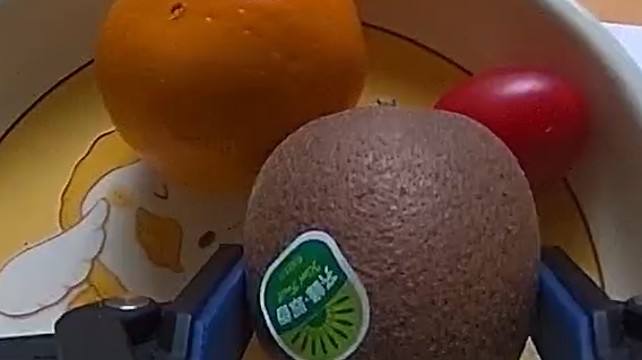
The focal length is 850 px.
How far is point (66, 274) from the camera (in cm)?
18.8
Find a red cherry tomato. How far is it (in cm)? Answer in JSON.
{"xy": [532, 111], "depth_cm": 17.2}
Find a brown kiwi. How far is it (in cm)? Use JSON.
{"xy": [419, 198], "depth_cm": 11.7}
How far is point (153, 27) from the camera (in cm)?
16.5
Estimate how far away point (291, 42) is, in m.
0.164
